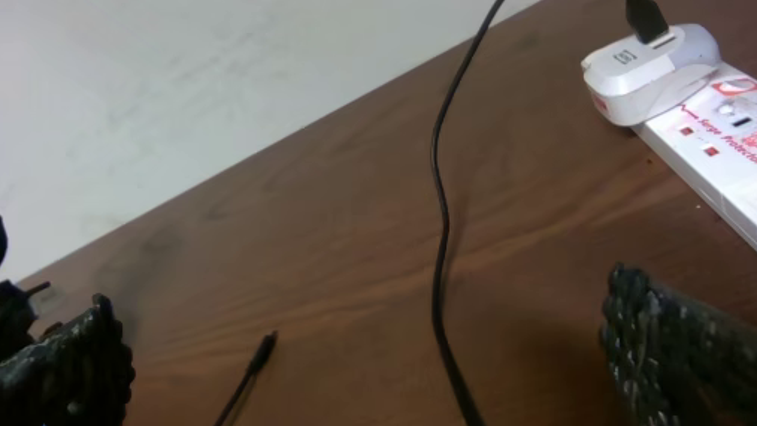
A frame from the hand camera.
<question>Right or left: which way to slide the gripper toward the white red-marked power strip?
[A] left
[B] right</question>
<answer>B</answer>
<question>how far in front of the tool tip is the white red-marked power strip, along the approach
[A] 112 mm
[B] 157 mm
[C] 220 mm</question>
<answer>B</answer>
